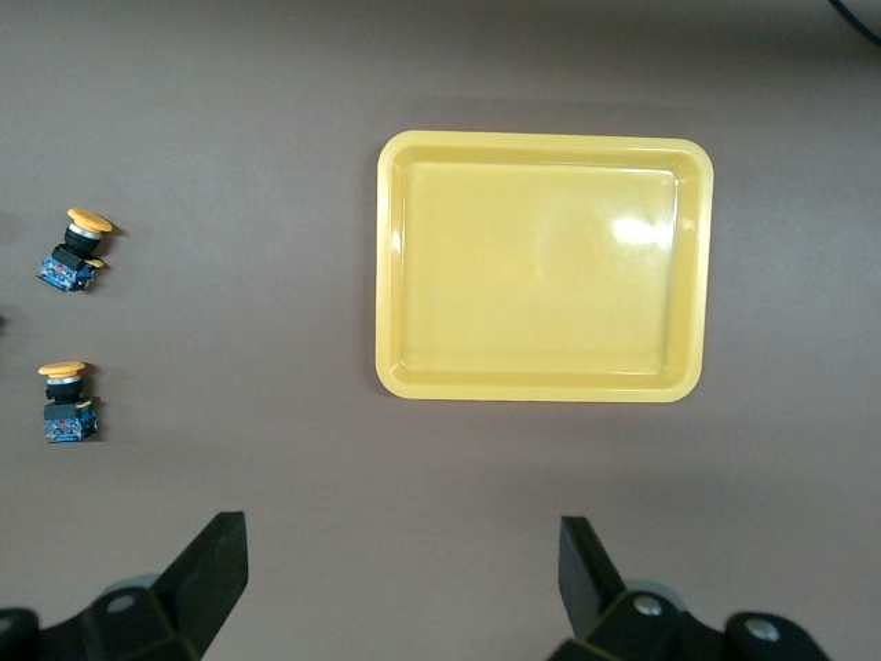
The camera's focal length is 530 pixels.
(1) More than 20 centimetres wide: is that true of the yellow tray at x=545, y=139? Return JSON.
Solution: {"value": true}
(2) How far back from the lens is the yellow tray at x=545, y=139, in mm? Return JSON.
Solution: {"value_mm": 522}
